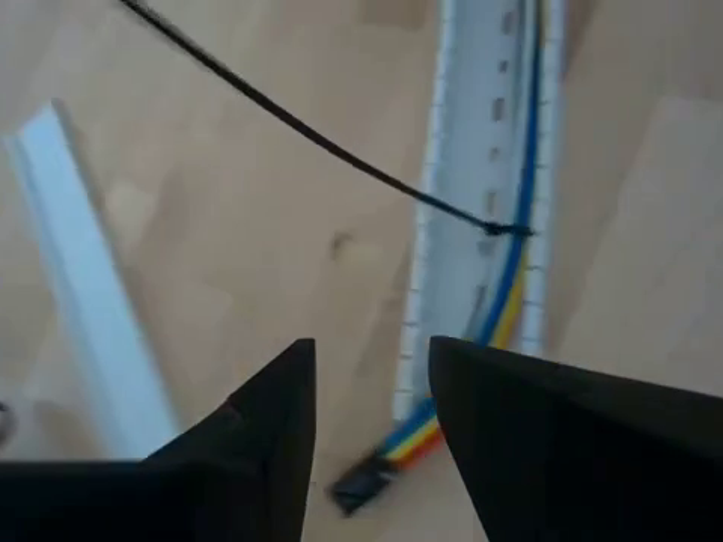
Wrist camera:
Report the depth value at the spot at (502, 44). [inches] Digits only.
10.3
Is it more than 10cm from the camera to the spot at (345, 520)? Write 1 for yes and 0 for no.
1
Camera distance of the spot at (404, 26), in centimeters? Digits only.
28.3
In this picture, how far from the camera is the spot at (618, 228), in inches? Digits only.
9.0
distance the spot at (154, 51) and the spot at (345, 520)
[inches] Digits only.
13.0
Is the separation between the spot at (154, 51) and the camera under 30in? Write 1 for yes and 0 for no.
1
